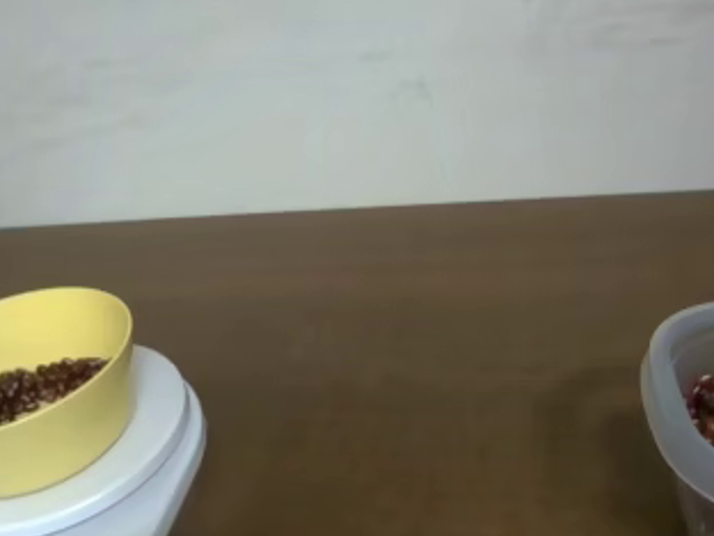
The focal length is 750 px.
**Question:** Work out how far the spot at pixel [170, 500] is from the camera's viewpoint. In centimeters, please.
**Answer:** About 32.3 centimetres

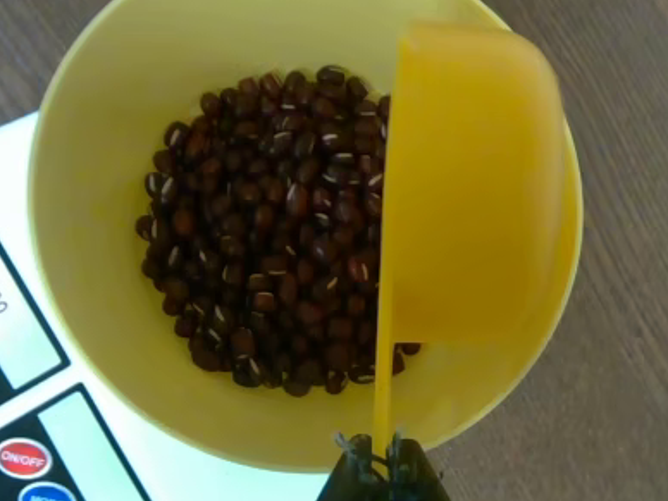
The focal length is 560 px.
**Question:** Work out how far the spot at pixel [183, 95] is from the camera's viewpoint. In centimeters, please.
**Answer:** About 15.1 centimetres

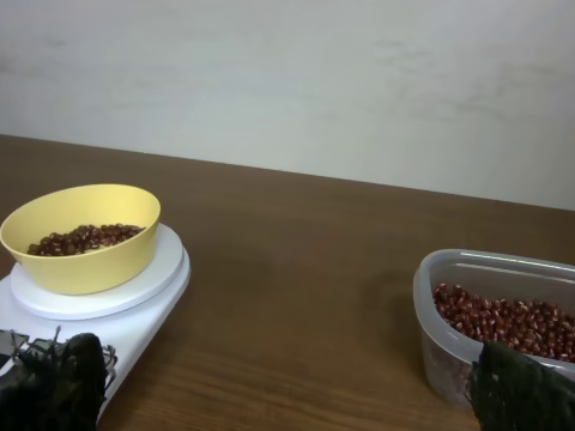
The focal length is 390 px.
**Question:** Work out how far the spot at pixel [1, 285] is from the camera's viewpoint. In centimeters, please.
**Answer:** About 33.5 centimetres

